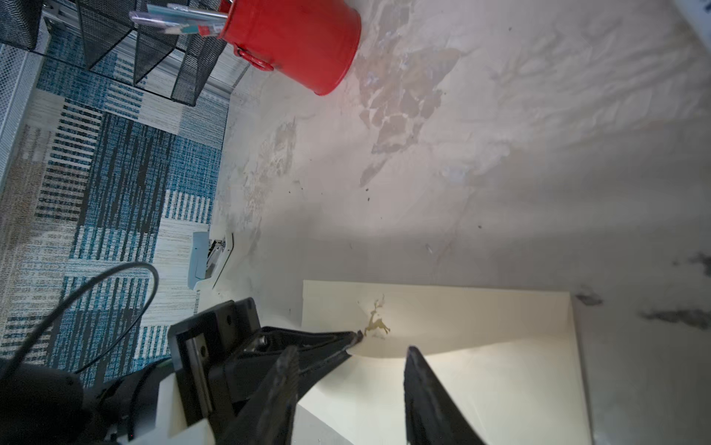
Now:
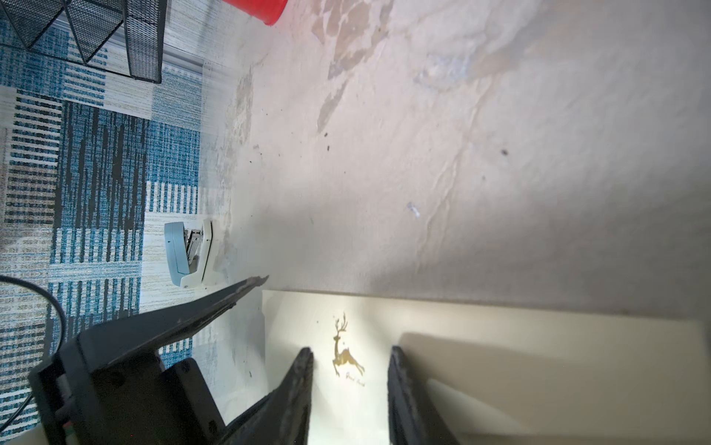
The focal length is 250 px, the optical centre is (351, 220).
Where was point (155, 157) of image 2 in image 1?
[177, 169]
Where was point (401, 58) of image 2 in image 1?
[426, 159]
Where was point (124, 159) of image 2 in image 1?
[149, 168]
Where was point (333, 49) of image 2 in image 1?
[376, 135]
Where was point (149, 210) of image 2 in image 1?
[165, 217]
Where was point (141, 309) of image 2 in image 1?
[146, 311]
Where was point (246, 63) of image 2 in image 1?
[289, 113]
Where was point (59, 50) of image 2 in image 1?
[107, 68]
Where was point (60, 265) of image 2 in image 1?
[78, 261]
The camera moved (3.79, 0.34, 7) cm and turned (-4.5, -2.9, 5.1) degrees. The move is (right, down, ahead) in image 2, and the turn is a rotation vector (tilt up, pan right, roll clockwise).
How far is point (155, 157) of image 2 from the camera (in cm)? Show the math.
Match in image 1: (177, 169)
Lens distortion: small
Without the rotation = (177, 169) rotated by (4.5, 2.9, -5.1) degrees = (188, 165)
Shift in x = 188 - 155 = 33 px
Pixels from centre = 188 - 351 = -163 px
Depth = (focal length × move right - pixels from centre × move ahead) / shift = (250 × 3.79 - (-163) × 7) / 33 = (947.5 - (-1141)) / 33 = 2088.5 / 33 = 63.3 cm
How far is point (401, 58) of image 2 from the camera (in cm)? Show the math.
Match in image 1: (426, 159)
Lens distortion: small, but non-square pixels can throw off triangulation
Depth by eye ≈ 10.6 cm
